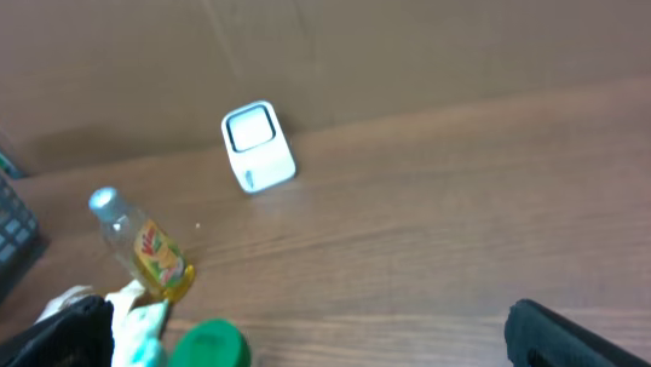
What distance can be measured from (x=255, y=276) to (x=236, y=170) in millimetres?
175

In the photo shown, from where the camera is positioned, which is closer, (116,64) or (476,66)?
(476,66)

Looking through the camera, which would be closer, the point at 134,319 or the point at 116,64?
the point at 134,319

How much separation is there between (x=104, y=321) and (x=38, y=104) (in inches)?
36.03

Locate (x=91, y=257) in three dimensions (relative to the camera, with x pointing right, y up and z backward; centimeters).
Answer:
(-36.9, -11.6, -61.3)

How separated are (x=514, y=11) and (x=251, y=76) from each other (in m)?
0.41

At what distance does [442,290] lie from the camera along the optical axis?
1.323 feet

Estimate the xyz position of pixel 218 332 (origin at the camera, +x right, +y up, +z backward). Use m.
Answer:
(-0.092, -0.128, -0.339)

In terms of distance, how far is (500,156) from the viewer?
1.714 feet

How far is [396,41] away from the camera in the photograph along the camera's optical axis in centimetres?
58.5

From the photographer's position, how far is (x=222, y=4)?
589mm

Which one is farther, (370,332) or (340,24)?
(340,24)

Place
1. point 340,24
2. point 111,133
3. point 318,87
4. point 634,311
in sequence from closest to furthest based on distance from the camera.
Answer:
point 634,311 → point 340,24 → point 318,87 → point 111,133

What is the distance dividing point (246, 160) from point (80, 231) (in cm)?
34.3

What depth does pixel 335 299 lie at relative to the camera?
1.411 ft

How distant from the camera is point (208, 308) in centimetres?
47.1

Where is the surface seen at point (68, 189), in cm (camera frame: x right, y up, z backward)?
(-54.2, -1.3, -81.3)

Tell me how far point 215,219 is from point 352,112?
0.959 ft

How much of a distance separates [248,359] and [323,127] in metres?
0.45

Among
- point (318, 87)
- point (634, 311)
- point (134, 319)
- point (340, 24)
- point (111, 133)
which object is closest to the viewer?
point (634, 311)

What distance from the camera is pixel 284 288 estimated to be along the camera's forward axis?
0.46 meters

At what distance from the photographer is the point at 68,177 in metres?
0.86

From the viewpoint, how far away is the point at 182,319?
470 millimetres
